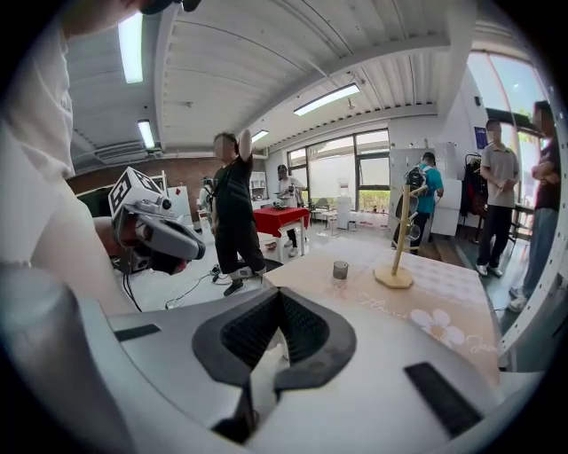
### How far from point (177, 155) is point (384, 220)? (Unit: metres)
5.89

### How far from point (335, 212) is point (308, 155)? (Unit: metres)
2.25

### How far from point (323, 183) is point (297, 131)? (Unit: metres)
1.81

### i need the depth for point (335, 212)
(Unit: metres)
3.37

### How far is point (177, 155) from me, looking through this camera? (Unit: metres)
3.13

